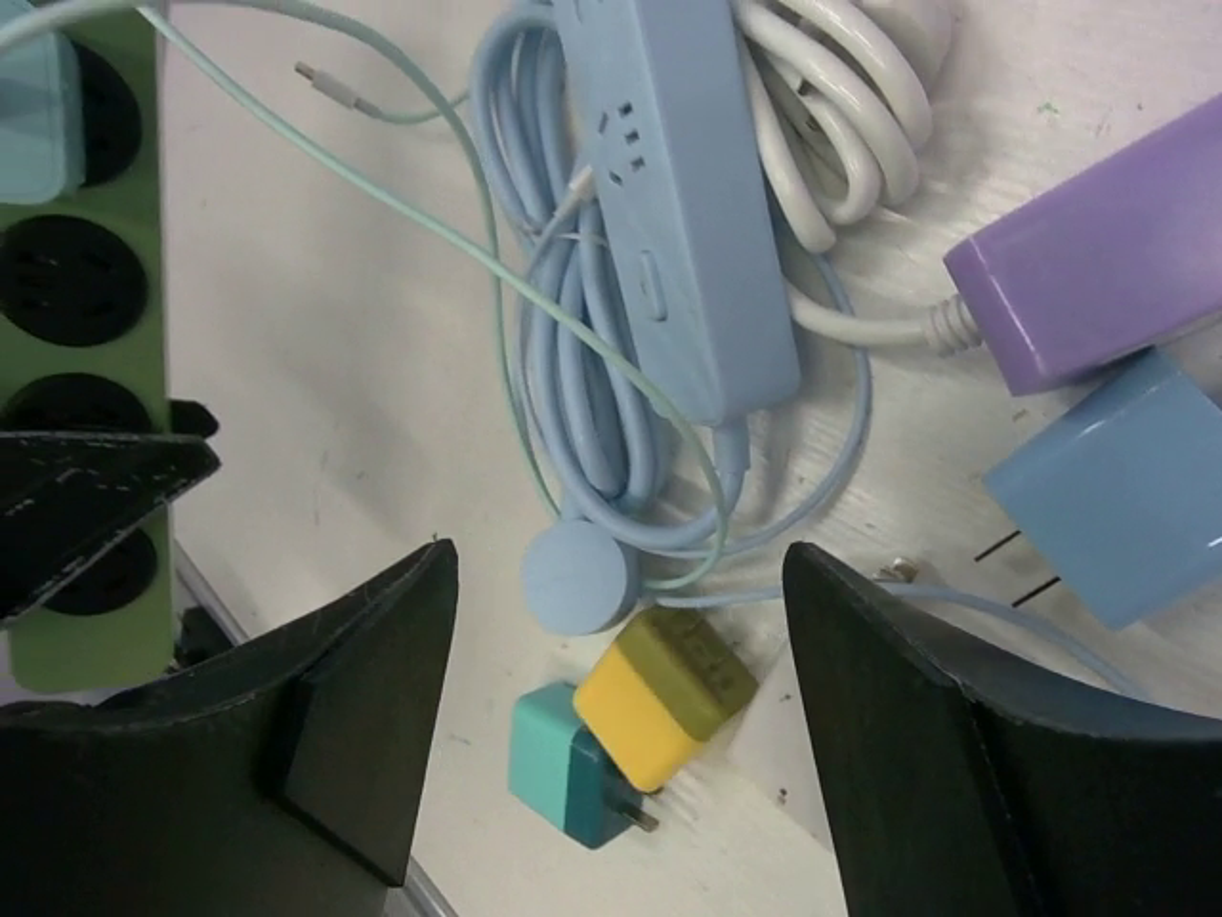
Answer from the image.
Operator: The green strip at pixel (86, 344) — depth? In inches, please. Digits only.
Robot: 8.5
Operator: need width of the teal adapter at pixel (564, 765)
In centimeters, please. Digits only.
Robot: 5.6
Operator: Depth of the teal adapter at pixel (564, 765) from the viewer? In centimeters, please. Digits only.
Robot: 25.1
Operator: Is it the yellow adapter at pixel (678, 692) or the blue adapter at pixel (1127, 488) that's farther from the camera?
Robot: yellow adapter
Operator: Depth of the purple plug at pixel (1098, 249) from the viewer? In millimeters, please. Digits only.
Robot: 125
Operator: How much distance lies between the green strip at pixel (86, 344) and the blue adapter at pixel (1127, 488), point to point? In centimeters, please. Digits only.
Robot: 26.7
